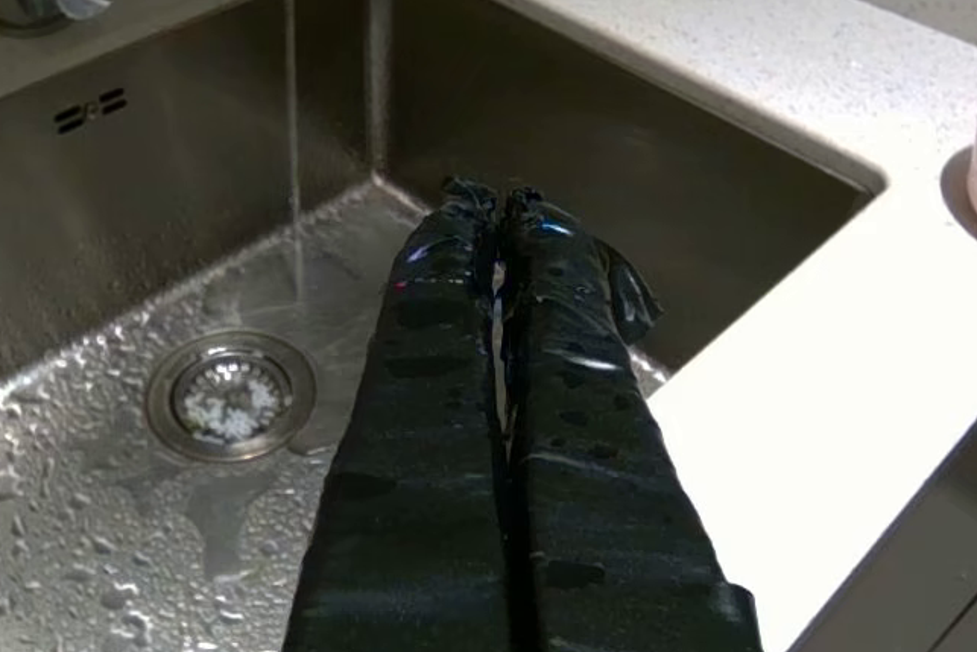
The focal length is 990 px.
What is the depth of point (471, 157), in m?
0.751
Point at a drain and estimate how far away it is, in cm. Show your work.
Pixel: (231, 388)
Opposite edges: (148, 395), (313, 395)
Size in pixels = 313 - 148 = 165 px
Physical size ≈ 11.3 cm
Distance = focal length * physical size / size in pixels = 990 * 11.3 / 165 = 67.8 cm
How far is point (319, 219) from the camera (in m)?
0.794
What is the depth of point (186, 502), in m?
0.624
